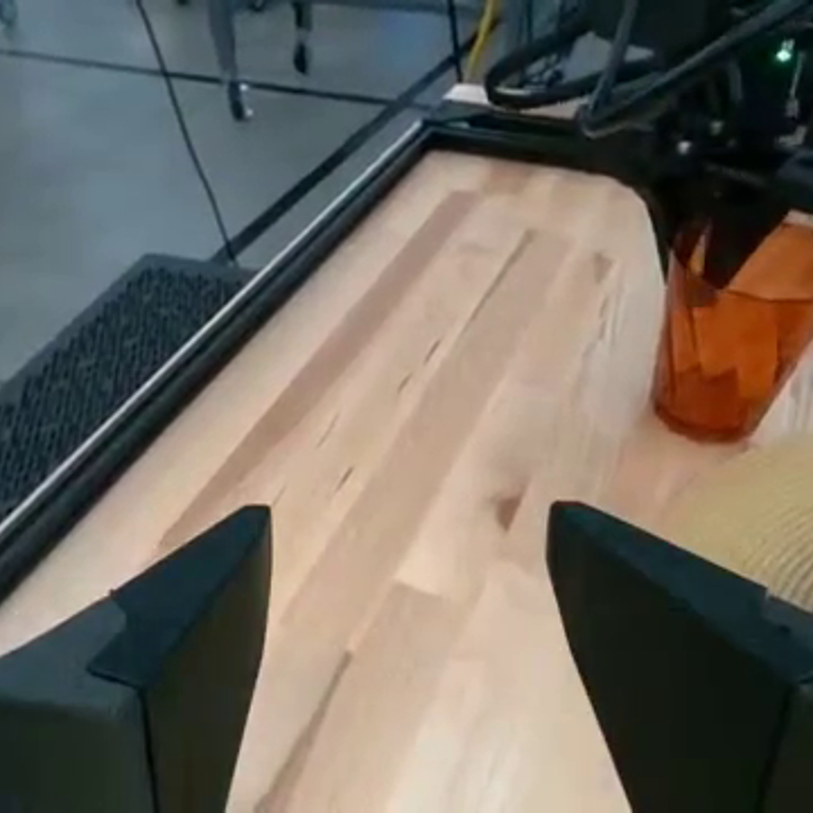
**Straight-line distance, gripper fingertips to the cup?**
Around 34.7 cm

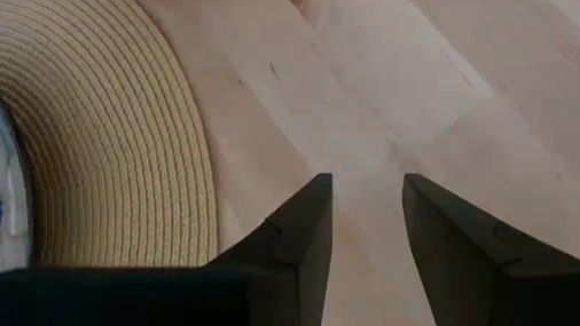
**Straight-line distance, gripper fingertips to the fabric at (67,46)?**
Around 21.2 cm

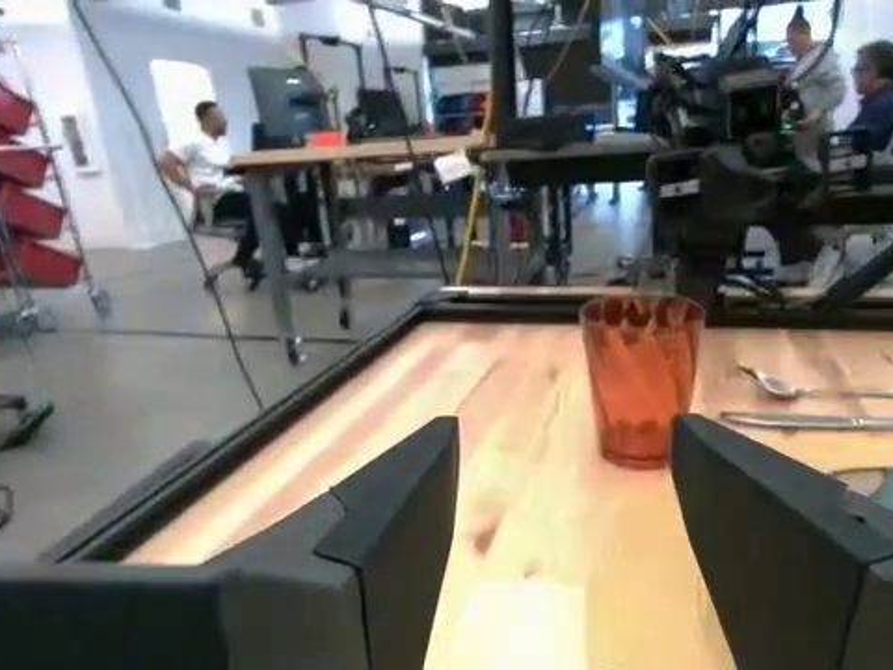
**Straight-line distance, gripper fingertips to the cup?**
Around 33.6 cm

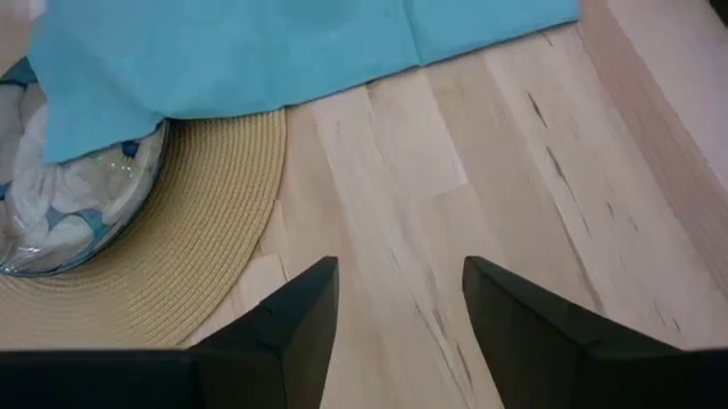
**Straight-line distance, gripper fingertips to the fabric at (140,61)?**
Around 29.9 cm

